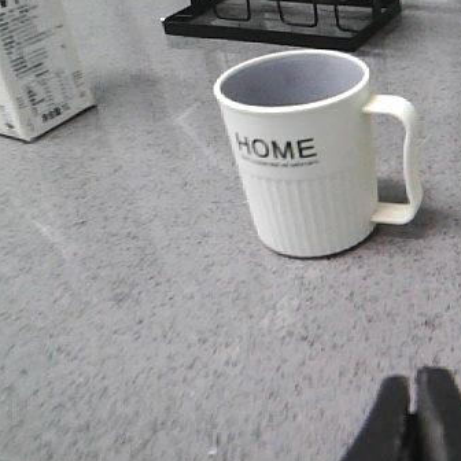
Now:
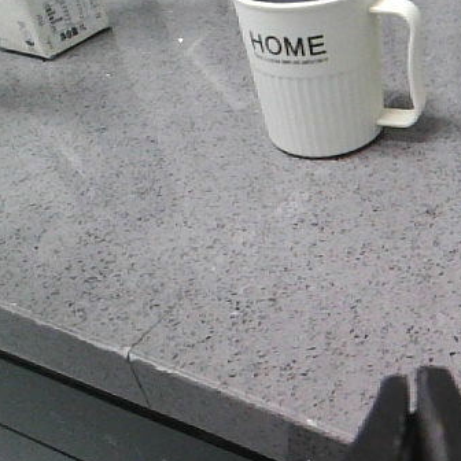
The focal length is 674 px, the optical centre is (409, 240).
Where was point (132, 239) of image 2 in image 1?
[106, 357]
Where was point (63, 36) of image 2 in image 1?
[45, 117]
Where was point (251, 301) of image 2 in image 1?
[233, 435]
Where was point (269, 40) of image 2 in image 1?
[256, 143]
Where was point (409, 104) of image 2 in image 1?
[405, 200]
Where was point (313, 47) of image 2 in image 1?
[303, 150]
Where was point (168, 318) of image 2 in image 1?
[141, 457]
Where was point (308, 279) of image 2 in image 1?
[295, 407]
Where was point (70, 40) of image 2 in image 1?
[52, 121]
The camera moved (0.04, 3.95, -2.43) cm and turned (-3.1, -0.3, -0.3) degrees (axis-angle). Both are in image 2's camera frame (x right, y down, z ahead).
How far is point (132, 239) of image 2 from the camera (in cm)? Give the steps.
In image 1: (106, 357)
Lens distortion: small
Without the rotation = (106, 357) rotated by (3.1, 0.3, 0.3) degrees = (112, 318)
Shift in y = 318 − 239 = 79 px
Pixels from centre = 318 − 240 = 78 px
Depth = (focal length × move down − pixels from centre × move ahead) ÷ shift = (674 × 3.95 − 78 × (-2.43)) ÷ 79 = (2662.3 − (-189.54)) ÷ 79 = 2851.84 ÷ 79 = 36.1 cm
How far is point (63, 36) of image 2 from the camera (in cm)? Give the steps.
In image 1: (45, 117)
Lens distortion: small
Without the rotation = (45, 117) rotated by (3.1, 0.3, 0.3) degrees = (46, 77)
Shift in y = 77 − 36 = 41 px
Pixels from centre = 77 − 240 = -163 px
Depth = (focal length × move down − pixels from centre × move ahead) ÷ shift = (674 × 3.95 − (-163) × (-2.43)) ÷ 41 = (2662.3 − 396.09) ÷ 41 = 2266.21 ÷ 41 = 55.3 cm
